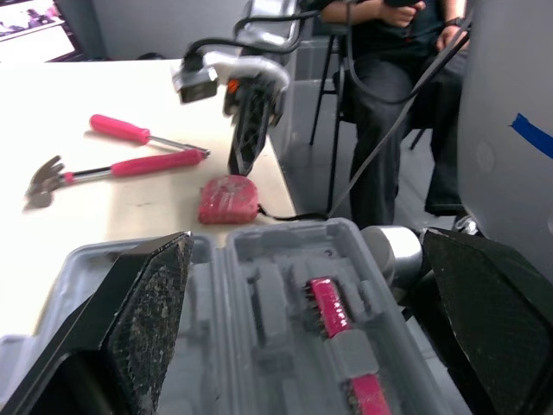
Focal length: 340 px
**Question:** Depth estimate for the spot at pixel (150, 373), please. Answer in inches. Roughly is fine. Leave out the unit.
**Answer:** 3

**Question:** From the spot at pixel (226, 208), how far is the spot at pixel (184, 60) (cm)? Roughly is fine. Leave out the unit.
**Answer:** 14

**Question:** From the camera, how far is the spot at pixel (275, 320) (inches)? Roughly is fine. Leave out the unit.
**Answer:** 9

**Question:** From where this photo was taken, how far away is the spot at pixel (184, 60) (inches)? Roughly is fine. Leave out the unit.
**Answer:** 12

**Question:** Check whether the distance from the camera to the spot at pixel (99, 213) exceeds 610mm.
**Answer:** No.

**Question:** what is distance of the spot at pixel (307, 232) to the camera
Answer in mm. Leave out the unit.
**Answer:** 303

